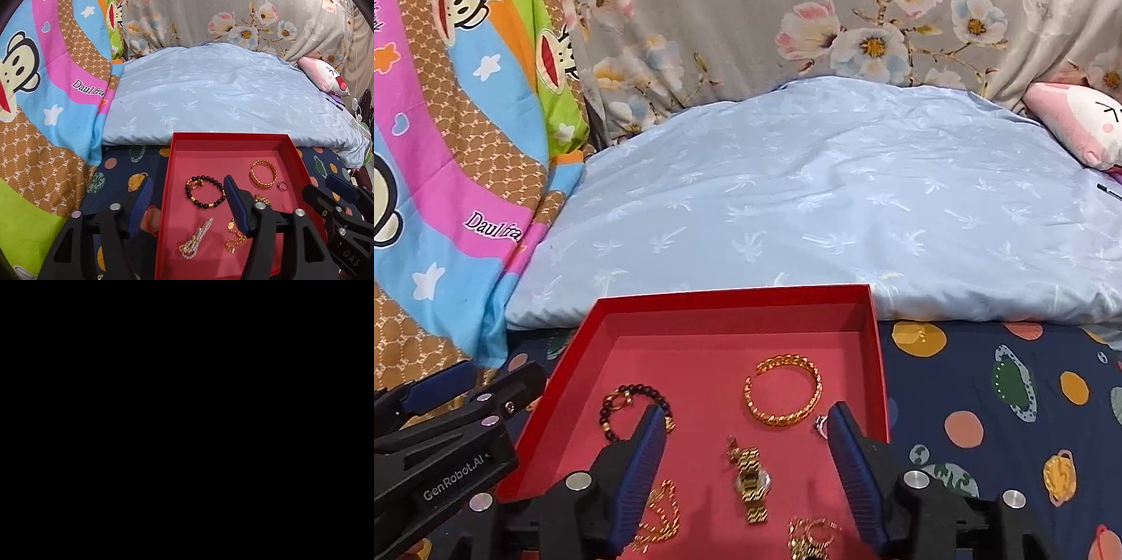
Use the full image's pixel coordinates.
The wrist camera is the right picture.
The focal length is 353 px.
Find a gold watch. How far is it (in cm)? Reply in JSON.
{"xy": [754, 481], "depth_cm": 20.3}
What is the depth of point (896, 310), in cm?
26.9
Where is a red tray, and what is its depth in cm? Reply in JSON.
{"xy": [733, 300], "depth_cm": 28.2}
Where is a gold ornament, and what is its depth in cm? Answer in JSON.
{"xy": [810, 551], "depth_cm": 17.0}
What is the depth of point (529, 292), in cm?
36.8
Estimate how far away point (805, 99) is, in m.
0.757
